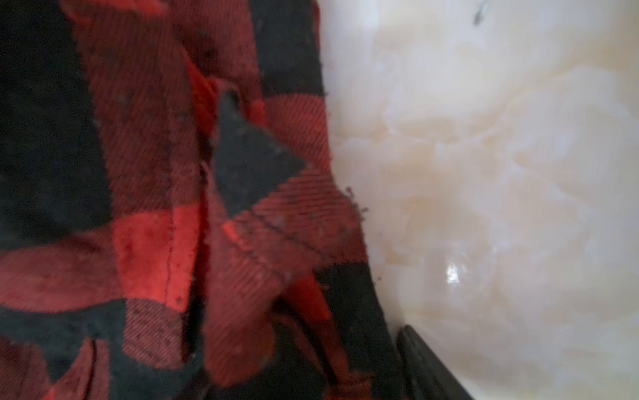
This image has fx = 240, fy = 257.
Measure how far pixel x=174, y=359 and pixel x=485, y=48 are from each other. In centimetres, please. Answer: About 14 centimetres, straight-line.
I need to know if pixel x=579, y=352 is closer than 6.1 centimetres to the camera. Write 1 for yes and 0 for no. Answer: 0
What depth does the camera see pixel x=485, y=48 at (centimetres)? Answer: 7 centimetres.
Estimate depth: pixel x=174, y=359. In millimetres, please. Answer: That's 87 millimetres.
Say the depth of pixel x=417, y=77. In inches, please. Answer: Roughly 3 inches.
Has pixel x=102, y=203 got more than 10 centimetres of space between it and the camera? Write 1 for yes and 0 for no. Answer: 0
